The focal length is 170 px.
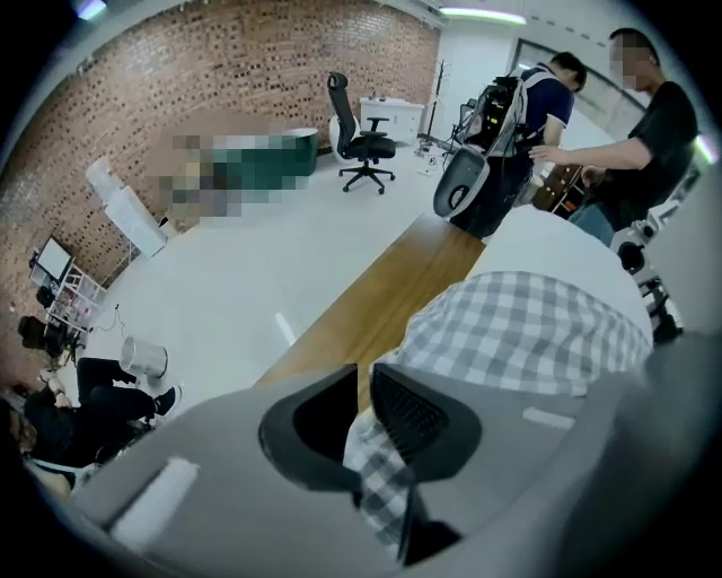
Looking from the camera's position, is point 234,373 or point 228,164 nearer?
point 234,373

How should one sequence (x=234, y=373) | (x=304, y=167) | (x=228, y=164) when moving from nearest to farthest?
(x=234, y=373) < (x=228, y=164) < (x=304, y=167)

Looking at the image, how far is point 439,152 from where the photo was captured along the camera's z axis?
8.536 feet

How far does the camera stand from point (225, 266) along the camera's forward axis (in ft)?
3.949

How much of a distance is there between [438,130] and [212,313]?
491.9cm

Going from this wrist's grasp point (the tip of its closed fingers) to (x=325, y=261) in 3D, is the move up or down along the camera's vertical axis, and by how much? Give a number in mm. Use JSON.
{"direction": "up", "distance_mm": 200}

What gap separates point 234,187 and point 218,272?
55.16 inches

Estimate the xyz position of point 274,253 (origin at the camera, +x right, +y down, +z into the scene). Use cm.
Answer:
(-71.5, -22.2, 128.2)

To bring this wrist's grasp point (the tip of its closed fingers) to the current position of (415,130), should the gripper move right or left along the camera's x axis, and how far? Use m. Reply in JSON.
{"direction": "right", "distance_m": 0.985}

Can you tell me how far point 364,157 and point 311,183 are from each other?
0.718 meters

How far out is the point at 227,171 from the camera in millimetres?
1327

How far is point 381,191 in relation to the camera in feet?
5.682

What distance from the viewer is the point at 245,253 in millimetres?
1277

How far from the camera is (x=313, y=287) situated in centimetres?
113.8

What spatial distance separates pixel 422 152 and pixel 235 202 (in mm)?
3003

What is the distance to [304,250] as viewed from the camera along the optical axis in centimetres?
130.7

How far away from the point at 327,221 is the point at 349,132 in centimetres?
94.7

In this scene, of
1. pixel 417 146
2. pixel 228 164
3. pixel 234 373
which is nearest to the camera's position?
pixel 234 373

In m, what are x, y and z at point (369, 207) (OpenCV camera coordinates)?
(0.058, -0.727, 1.610)

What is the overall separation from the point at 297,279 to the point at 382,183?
1.387 metres

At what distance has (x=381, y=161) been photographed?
2.194 meters

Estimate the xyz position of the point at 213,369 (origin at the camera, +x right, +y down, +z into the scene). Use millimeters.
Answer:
(-955, 567, 813)

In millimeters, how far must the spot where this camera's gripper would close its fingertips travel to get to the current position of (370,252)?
1227

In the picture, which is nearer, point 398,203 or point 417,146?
point 398,203

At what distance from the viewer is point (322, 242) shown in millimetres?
1350

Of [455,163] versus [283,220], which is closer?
[455,163]

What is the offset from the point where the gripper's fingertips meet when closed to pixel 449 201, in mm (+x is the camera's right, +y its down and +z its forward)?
(571, -590, 917)
